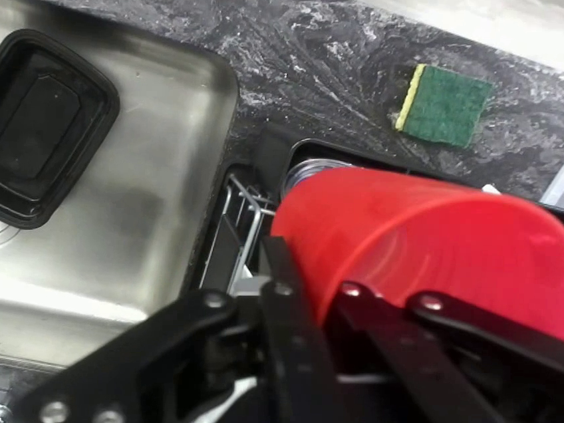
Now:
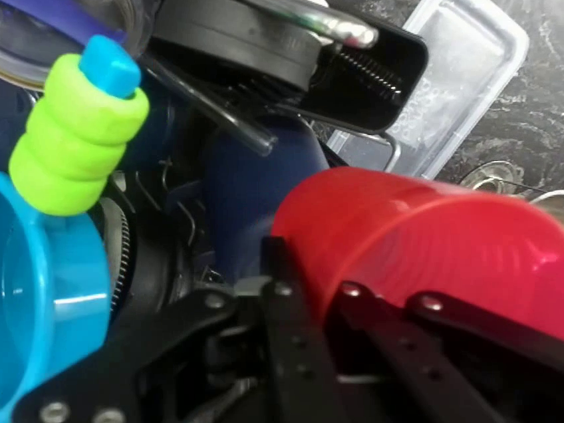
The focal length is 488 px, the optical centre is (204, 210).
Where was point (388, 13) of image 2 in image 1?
[532, 180]
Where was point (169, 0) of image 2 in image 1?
hidden
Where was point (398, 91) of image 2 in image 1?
hidden
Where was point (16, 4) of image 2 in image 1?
hidden
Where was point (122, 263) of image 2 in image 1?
hidden
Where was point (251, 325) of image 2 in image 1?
on the gripper
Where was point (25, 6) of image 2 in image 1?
hidden
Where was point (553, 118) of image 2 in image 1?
out of view
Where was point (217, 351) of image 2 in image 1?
on the gripper
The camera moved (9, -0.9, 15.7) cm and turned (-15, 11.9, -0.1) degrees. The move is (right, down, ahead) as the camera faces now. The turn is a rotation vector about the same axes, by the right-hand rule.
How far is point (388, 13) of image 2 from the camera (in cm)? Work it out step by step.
In image 1: (532, 180)
Lens distortion: small
With the camera's turn undone = (532, 180) rotated by (15, -11.9, 0.1) degrees = (413, 57)
Shift in y = 57 - 13 = 44 px
Pixels from centre = 57 - 210 = -153 px
Depth = (focal length × move down - pixels from centre × move ahead) / shift = (488 × (-0.9) - (-153) × 15.7) / 44 = (-439.2 - (-2402.1)) / 44 = 1962.9 / 44 = 44.6 cm
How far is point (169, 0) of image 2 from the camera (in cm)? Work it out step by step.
In image 1: hidden, so can't triangulate
Estimated depth ≈ 20.9 cm
